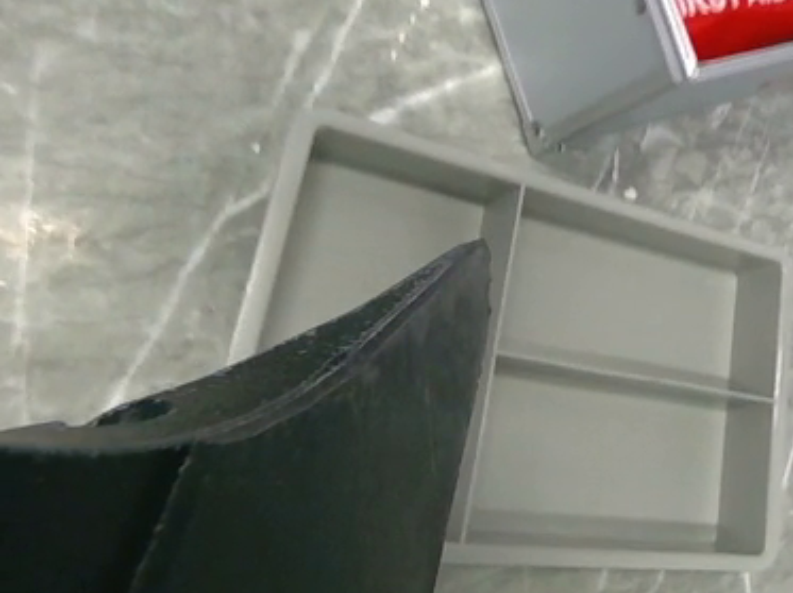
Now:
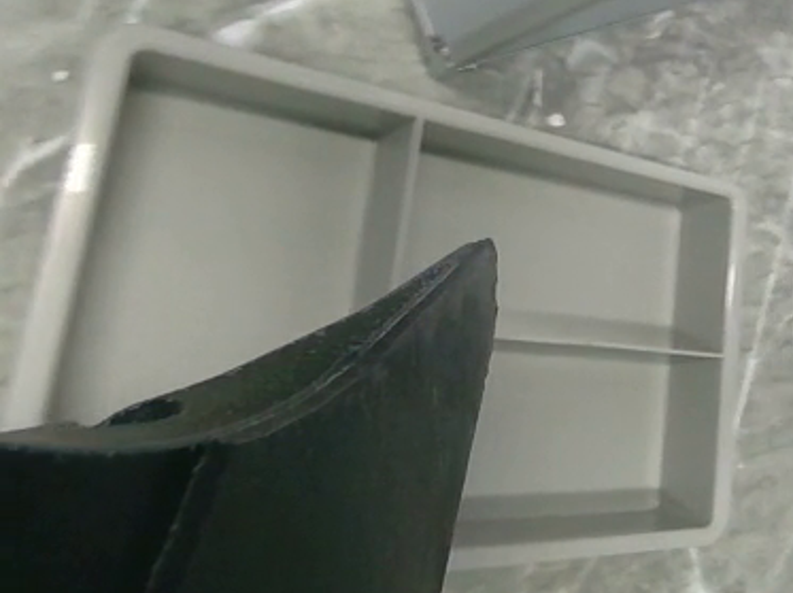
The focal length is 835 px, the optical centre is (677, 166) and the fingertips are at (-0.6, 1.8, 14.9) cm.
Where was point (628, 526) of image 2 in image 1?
[688, 549]
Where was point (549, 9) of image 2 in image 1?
[626, 98]
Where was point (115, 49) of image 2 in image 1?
[302, 126]
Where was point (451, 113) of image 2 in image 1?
[546, 181]
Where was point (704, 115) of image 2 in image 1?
[758, 194]
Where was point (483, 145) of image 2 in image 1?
[571, 211]
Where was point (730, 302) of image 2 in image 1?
[780, 358]
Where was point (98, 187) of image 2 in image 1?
[285, 233]
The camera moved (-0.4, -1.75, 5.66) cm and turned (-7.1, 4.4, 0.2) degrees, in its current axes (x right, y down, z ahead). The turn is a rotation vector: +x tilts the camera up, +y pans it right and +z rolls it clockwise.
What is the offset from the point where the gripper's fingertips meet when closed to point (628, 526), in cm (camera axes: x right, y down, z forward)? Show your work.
In image 1: (688, 549)
Lens distortion: small
Without the rotation = (688, 549) rotated by (7.1, -4.4, -0.2) degrees = (626, 431)
Disparity in y = 431 - 526 = -95 px
Pixels from centre = 431 - 166 = 265 px
Depth = (focal length * move down - pixels from centre * move ahead) / disparity = (835 * (-1.75) - 265 * 5.66) / (-95) = (-1461.25 - 1499.9) / (-95) = -2961.15 / (-95) = 31.2 cm
Right of the camera = (x - centre x) * depth / focal length = (628 - 677) * 31.2 / 835 = -1.8 cm
Down from the camera = (y - centre y) * depth / focal length = (526 - 166) * 31.2 / 835 = 13.5 cm
Offset = (right, down, depth) - fingertips = (-1.8, 13.5, 31.2) - (-0.6, 1.8, 14.9) = (-1.2, 11.7, 16.3) cm
Is that point where the fingertips would close? no
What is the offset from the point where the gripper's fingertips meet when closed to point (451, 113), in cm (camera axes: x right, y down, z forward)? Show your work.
In image 1: (546, 181)
Lens distortion: small
Without the rotation = (546, 181) rotated by (7.1, -4.4, -0.2) degrees = (478, 77)
Disparity in y = 77 - 113 = -36 px
Pixels from centre = 77 - 166 = -89 px
Depth = (focal length * move down - pixels from centre * move ahead) / disparity = (835 * (-1.75) - (-89) * 5.66) / (-36) = (-1461.25 - (-503.74)) / (-36) = -957.51 / (-36) = 26.6 cm
Right of the camera = (x - centre x) * depth / focal length = (451 - 677) * 26.6 / 835 = -7.2 cm
Down from the camera = (y - centre y) * depth / focal length = (113 - 166) * 26.6 / 835 = -1.7 cm
Offset = (right, down, depth) - fingertips = (-7.2, -1.7, 26.6) - (-0.6, 1.8, 14.9) = (-6.6, -3.5, 11.7) cm
Is that point where the fingertips would close? no
